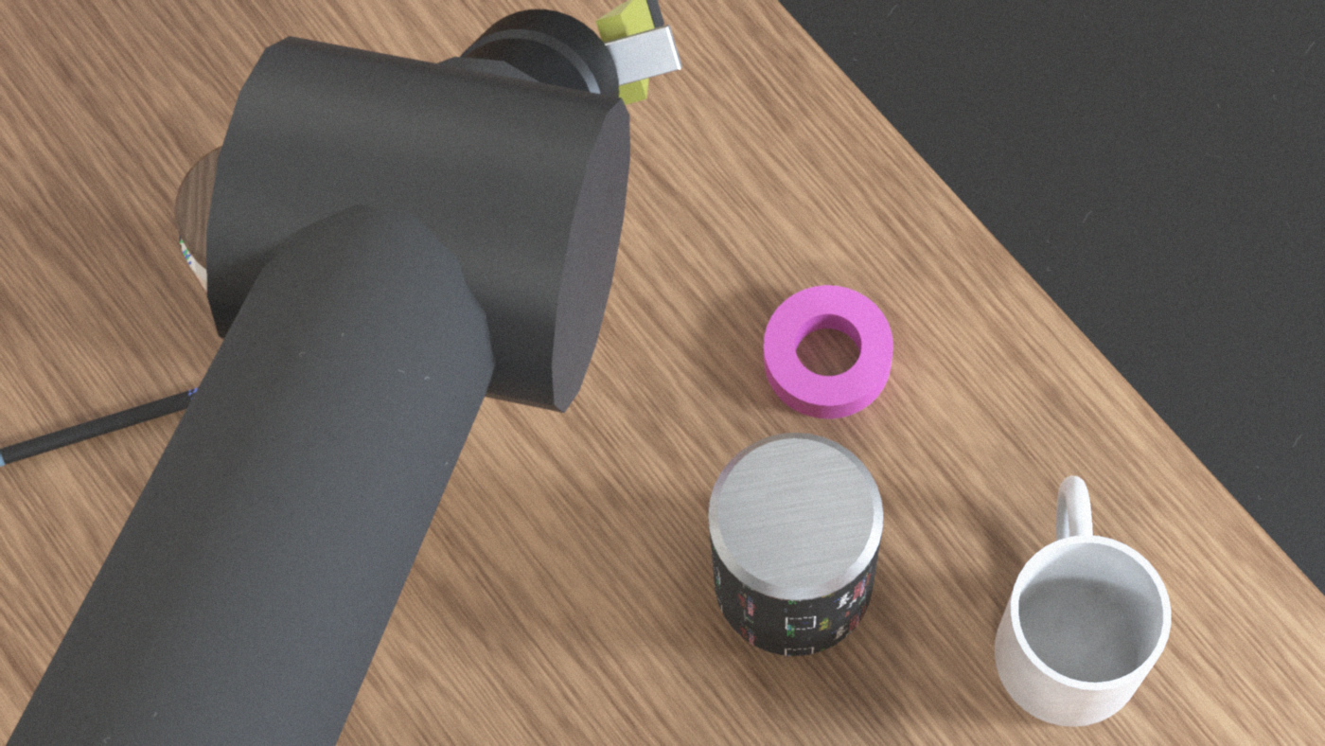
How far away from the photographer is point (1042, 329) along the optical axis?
1.096 metres

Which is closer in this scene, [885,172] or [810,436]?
[810,436]

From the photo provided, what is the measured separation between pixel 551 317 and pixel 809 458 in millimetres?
316

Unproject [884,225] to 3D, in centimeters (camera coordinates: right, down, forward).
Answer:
(11.0, -7.3, 111.9)

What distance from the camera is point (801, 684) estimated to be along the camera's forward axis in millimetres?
1041

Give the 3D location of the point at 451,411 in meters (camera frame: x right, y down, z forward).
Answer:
(-0.061, 0.011, 0.651)

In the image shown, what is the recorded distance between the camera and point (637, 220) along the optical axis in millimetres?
1126

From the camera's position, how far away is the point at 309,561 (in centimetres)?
59.3

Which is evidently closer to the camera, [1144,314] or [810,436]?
[810,436]

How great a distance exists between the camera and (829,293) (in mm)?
1087

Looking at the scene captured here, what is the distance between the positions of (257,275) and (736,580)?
1.103 ft

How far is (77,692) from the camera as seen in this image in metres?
0.562

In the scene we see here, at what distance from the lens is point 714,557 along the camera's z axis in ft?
3.208

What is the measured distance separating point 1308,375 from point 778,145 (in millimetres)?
846

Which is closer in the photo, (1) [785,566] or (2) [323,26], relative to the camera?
(1) [785,566]

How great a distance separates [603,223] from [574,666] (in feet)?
1.245

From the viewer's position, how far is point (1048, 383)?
3.564 ft
